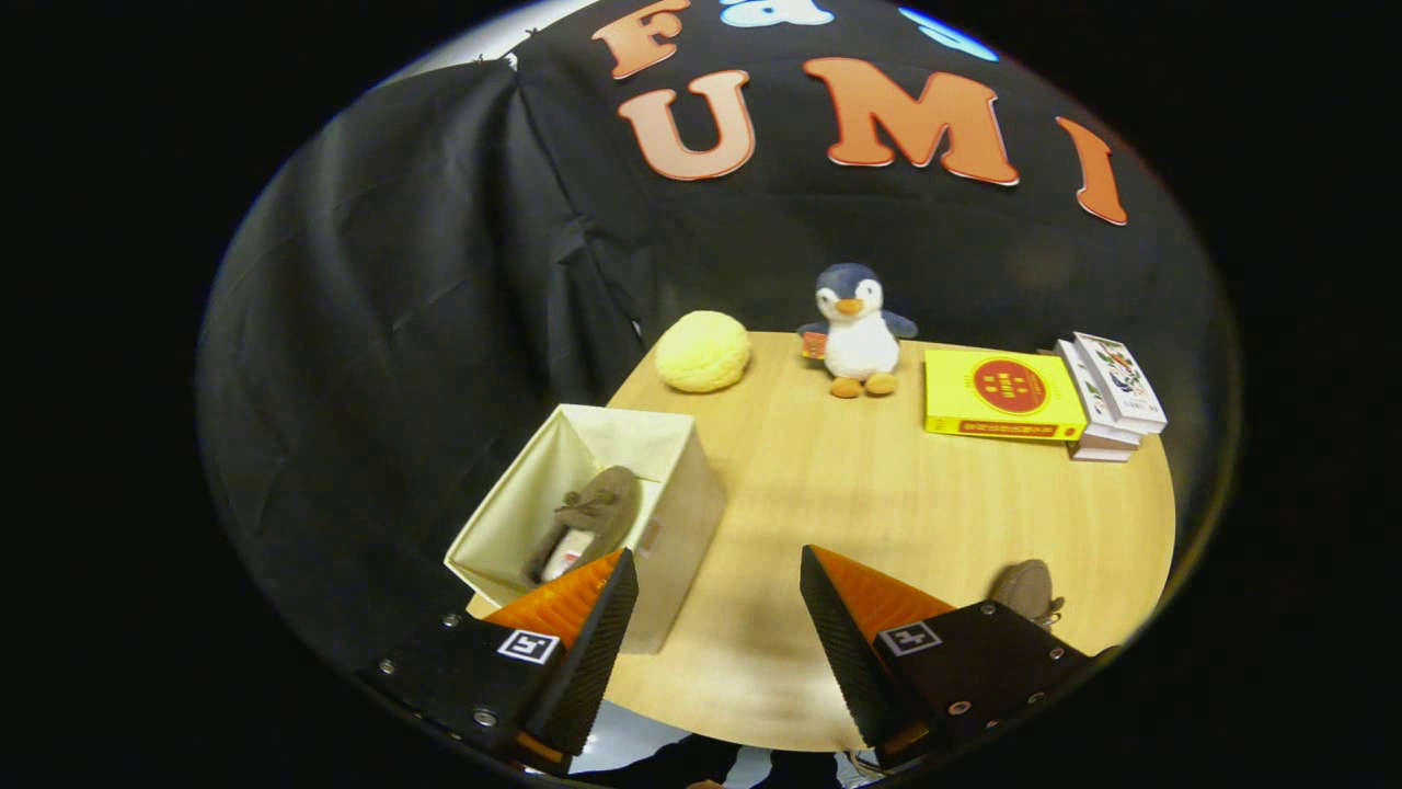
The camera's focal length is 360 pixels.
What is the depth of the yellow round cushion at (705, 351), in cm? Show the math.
Actual size ≈ 16.0 cm
Edge pixels: (656, 351), (750, 351)
Size in pixels = 750 − 656 = 94 px
Depth = focal length × actual size / size in pixels = 360 × 16.0 / 94 = 61.3 cm
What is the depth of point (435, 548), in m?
0.604
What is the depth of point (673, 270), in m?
0.920
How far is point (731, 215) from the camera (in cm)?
69.2
